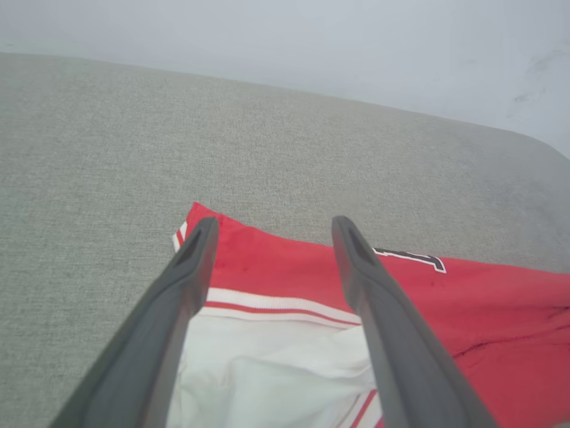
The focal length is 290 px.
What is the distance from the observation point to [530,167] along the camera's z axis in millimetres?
447

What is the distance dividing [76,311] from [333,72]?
23.80 inches

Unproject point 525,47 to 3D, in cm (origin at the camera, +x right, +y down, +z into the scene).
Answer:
(53.1, -36.6, 60.5)

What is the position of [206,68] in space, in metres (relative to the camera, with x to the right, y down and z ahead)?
(-0.156, -0.290, 0.565)

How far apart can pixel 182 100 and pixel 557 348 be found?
44.9 centimetres

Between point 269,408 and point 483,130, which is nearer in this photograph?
point 269,408

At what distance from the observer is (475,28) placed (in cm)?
56.4

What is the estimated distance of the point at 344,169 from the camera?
1.052ft

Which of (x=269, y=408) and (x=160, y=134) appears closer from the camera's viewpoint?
(x=269, y=408)

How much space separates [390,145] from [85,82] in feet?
1.26

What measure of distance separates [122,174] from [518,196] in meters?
0.47

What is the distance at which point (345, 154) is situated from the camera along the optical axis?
34.1cm

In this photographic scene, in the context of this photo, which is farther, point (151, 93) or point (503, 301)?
point (151, 93)

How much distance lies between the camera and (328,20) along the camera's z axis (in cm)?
52.5

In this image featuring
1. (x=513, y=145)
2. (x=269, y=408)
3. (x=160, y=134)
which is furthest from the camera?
(x=513, y=145)

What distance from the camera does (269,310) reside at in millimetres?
197

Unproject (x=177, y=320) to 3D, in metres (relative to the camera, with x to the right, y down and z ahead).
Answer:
(-0.025, 0.024, 0.067)

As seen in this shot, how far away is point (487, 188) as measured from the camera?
1.212ft

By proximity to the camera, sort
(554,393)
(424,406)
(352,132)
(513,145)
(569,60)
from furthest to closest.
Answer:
(569,60), (513,145), (352,132), (554,393), (424,406)

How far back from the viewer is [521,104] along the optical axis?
72.1 centimetres

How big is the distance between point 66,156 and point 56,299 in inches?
5.30

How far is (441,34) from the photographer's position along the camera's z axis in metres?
0.57

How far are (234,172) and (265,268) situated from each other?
0.11 metres
